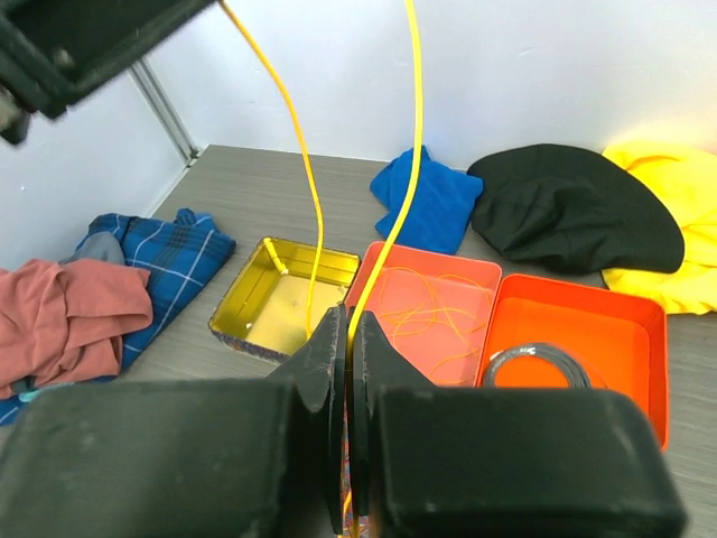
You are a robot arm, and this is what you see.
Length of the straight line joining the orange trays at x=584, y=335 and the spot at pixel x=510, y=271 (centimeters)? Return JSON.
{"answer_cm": 12.8}

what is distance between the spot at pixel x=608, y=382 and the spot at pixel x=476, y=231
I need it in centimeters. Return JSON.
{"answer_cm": 25.3}

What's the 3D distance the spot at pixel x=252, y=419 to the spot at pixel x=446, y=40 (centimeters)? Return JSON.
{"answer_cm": 65.6}

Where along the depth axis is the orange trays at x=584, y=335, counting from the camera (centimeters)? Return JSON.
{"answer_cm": 54.5}

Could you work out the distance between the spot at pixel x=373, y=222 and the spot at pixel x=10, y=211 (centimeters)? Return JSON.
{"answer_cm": 56.0}

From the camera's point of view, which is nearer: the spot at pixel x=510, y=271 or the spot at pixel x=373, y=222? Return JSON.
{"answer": "spot at pixel x=510, y=271"}

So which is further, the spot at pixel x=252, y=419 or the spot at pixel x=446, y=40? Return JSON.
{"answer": "spot at pixel x=446, y=40"}

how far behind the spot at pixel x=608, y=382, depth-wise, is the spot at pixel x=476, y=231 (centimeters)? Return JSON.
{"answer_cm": 11.9}

